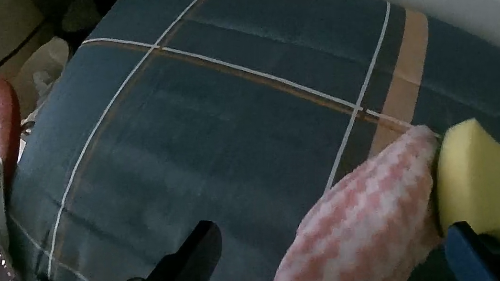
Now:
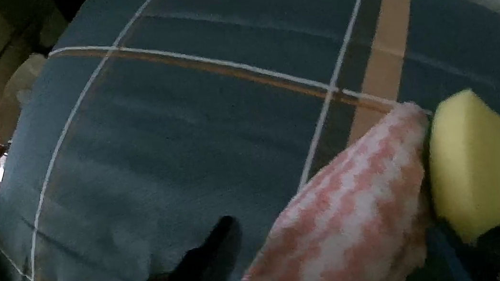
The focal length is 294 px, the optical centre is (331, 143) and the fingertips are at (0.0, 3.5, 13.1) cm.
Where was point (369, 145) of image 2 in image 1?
[389, 158]
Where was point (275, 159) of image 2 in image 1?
[304, 162]
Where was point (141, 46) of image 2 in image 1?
[182, 47]
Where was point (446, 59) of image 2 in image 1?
[455, 90]
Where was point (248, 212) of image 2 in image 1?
[279, 203]
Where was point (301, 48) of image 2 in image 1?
[331, 68]
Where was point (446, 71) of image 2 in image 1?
[455, 100]
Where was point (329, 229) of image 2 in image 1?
[359, 220]
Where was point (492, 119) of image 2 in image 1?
[492, 145]
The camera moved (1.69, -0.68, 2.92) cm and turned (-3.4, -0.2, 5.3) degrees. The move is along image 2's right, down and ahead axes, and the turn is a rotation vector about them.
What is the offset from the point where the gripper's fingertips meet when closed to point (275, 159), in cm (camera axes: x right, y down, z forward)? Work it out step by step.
Same point in image 1: (304, 162)
Lens distortion: small
Without the rotation = (304, 162) rotated by (3.4, 0.2, -5.3) degrees = (306, 147)
Parallax in x = 306 - 275 = 31 px
Pixels from centre = 306 - 331 = -25 px
Depth = (focal length * move right - pixels from centre * move ahead) / parallax = (294 * 1.69 - (-25) * 2.92) / 31 = (496.86 - (-73)) / 31 = 569.86 / 31 = 18.4 cm
Right of the camera = (x - centre x) * depth / focal length = (275 - 331) * 18.4 / 294 = -3.5 cm
Down from the camera = (y - centre y) * depth / focal length = (159 - 143) * 18.4 / 294 = 1.0 cm
Offset = (right, down, depth) - fingertips = (-3.5, 1.0, 18.4) - (0.0, 3.5, 13.1) = (-3.5, -2.5, 5.3) cm
Between the fingers? no
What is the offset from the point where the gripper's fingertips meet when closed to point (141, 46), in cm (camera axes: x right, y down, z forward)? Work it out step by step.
Same point in image 1: (182, 47)
Lens distortion: too large to triangulate
Estimated depth ~ 19.9 cm
Right of the camera ~ -15.9 cm
Down from the camera ~ -8.2 cm
Offset = (right, down, depth) - fingertips = (-15.9, -8.2, 19.9) - (0.0, 3.5, 13.1) = (-15.9, -11.7, 6.8) cm
Between the fingers? no
